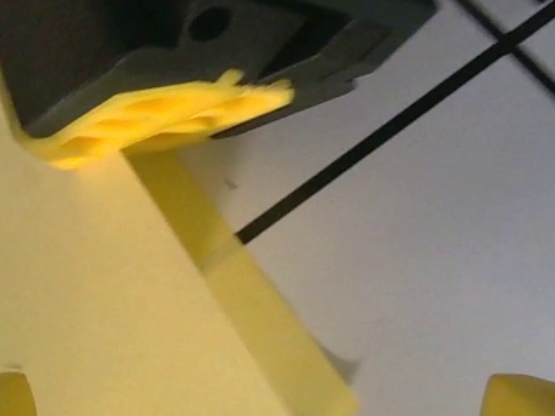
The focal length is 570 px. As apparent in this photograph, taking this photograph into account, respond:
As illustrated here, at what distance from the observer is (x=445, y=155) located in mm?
136

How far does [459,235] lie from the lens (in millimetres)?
131

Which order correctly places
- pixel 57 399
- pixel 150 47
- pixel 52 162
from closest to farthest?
pixel 150 47 < pixel 52 162 < pixel 57 399

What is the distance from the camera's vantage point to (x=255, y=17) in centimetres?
7.5

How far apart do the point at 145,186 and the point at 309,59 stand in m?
0.074

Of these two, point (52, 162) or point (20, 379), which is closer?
point (20, 379)

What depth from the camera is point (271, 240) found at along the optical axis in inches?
5.44

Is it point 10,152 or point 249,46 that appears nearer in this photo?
point 249,46

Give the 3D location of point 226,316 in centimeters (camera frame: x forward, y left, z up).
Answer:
(13.6, 1.2, -2.6)

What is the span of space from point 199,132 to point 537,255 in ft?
0.259

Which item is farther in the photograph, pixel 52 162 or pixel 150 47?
pixel 52 162

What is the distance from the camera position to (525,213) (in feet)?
0.426

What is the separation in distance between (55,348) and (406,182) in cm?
9.7

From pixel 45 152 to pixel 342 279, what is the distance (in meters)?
0.071

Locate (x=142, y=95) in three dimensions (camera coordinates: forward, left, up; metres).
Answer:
(0.081, 0.020, 0.017)

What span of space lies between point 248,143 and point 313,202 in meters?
0.023

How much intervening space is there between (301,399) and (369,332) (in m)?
0.022

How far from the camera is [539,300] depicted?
0.125 m

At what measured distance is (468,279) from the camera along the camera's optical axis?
0.129m

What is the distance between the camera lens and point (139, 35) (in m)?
0.073

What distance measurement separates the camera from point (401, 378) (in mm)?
126

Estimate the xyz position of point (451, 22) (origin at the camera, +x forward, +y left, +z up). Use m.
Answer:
(0.144, -0.044, 0.047)

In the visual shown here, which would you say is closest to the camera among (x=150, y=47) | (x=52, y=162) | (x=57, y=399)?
(x=150, y=47)
